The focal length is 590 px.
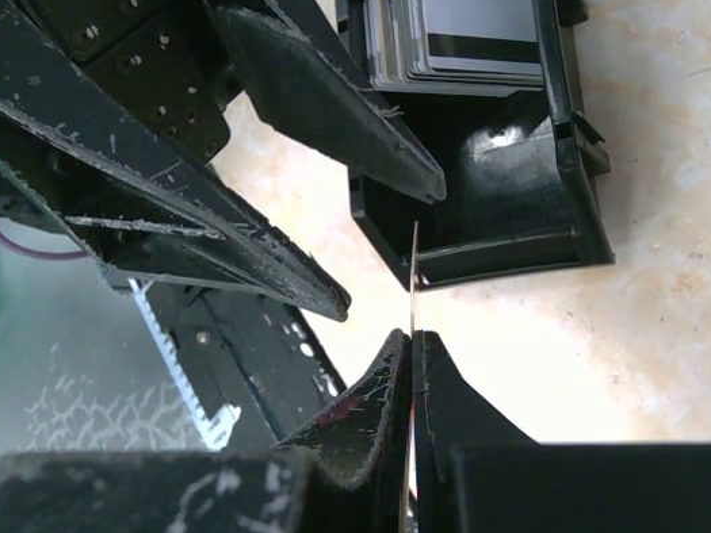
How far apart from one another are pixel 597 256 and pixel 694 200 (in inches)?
2.46

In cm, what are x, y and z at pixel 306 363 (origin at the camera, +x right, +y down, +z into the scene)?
(-3.3, 6.9, 42.4)

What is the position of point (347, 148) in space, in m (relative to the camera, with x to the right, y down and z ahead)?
(-0.002, -0.036, 0.180)

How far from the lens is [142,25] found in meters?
0.167

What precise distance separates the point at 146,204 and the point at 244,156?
32.1 cm

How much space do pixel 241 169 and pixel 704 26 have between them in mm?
336

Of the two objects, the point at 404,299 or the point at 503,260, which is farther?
the point at 404,299

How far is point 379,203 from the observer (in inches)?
12.45

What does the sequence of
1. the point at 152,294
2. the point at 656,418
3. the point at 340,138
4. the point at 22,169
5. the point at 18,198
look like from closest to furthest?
the point at 22,169 → the point at 340,138 → the point at 656,418 → the point at 18,198 → the point at 152,294

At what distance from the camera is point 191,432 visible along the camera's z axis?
19.06 inches

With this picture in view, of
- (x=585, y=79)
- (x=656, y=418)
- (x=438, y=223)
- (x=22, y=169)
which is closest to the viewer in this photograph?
(x=22, y=169)

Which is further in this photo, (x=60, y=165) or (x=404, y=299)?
(x=404, y=299)

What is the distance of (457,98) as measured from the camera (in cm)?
35.6

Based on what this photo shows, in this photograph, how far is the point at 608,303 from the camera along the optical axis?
0.303 metres

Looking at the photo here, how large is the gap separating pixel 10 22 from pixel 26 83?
12mm

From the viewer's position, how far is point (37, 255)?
0.632 metres

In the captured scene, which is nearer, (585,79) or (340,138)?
(340,138)

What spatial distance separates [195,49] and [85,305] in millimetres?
456

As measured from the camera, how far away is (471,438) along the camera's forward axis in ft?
0.258

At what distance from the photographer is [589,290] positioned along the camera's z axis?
0.309m

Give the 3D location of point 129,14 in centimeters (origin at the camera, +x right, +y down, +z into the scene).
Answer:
(-6.0, -6.7, 16.3)

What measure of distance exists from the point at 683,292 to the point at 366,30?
22.1cm

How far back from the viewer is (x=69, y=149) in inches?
5.30
